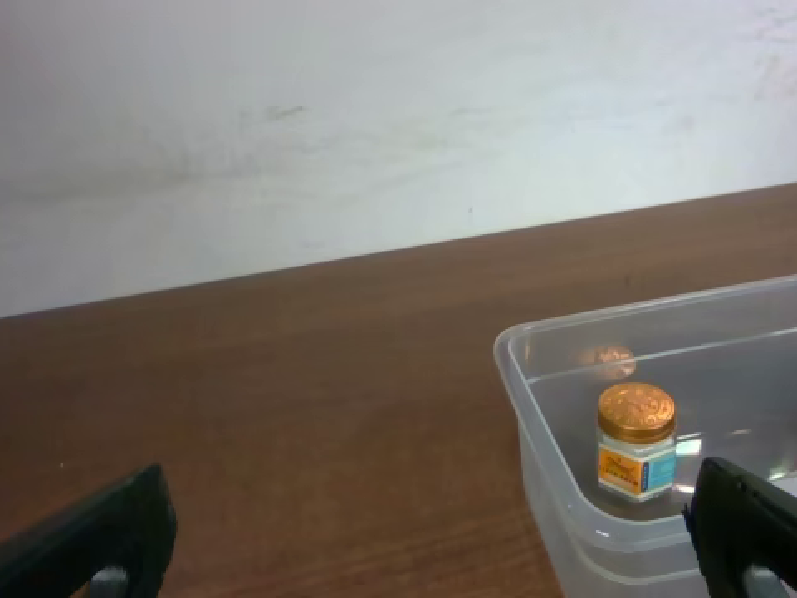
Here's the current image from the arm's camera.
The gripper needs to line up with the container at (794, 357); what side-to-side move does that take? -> 21.2 centimeters to the right
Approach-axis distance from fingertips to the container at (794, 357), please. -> 19.9 centimeters
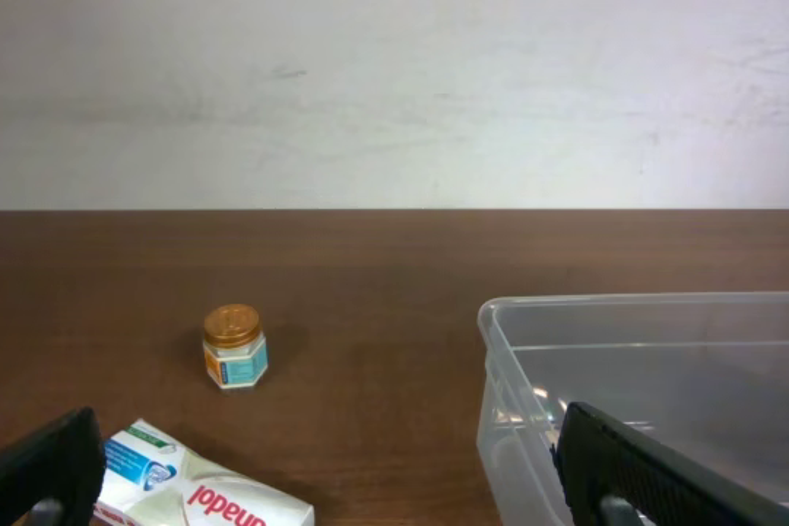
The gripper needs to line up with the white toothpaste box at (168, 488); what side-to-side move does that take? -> 8.3 centimeters to the left
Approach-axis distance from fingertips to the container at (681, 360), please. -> 16.2 centimeters
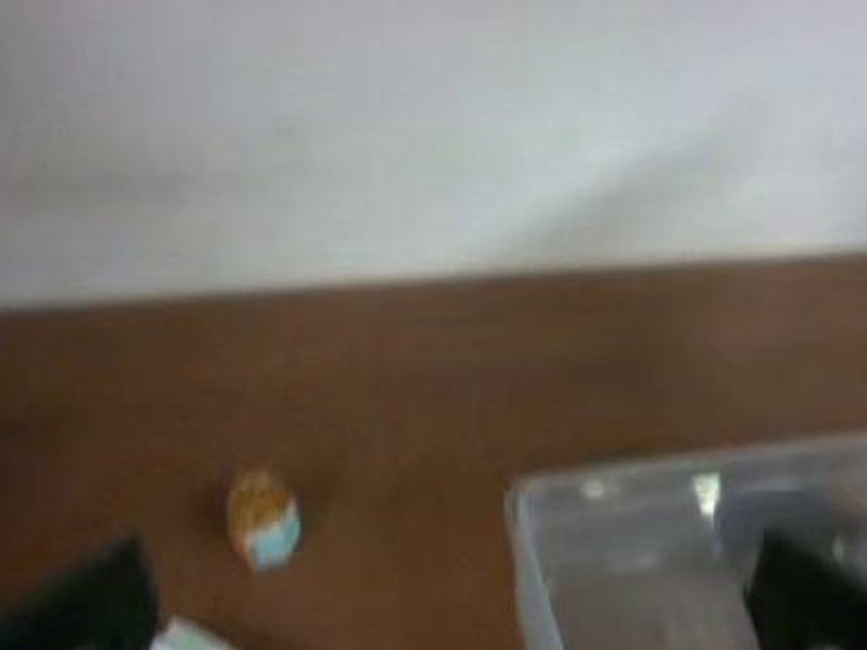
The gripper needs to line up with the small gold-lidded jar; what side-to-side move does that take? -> 12.6 centimeters to the left
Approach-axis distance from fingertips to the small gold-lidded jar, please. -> 24.0 centimeters
